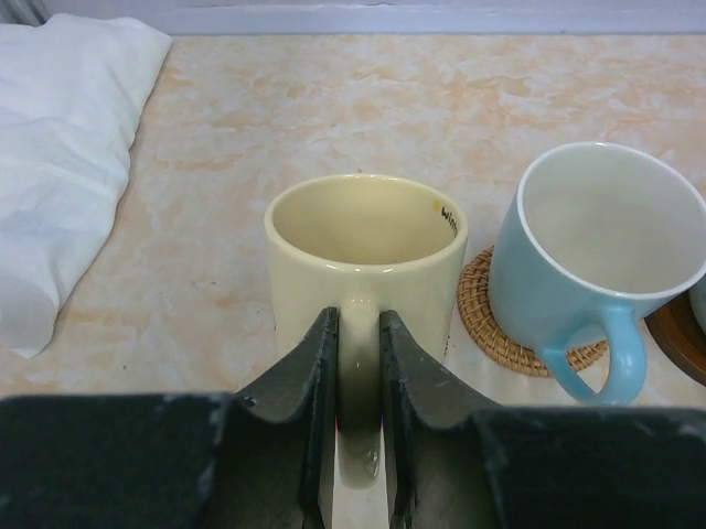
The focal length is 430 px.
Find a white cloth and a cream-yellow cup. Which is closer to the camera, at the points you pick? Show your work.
White cloth: at (77, 74), depth ~ 36.2 cm
Cream-yellow cup: at (366, 245), depth ~ 20.0 cm
Compare the depths: 20.0 < 36.2
Closer: cream-yellow cup
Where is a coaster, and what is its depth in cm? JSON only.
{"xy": [509, 353], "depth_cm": 26.0}
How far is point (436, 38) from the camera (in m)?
0.432
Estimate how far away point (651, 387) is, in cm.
25.1
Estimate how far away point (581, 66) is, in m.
0.400
